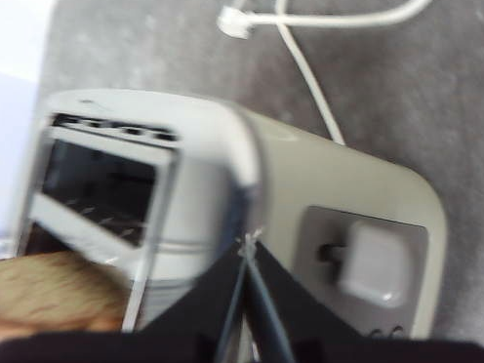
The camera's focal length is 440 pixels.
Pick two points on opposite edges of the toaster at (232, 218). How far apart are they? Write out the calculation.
Actual size: about 26.6 cm
Edge pixels: (16, 199), (445, 238)
Size in pixels = sqrt((445 - 16)^2 + (238 - 199)^2) = 431 px
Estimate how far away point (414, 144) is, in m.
0.296
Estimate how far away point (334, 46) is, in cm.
35.9
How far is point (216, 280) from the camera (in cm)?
10.1
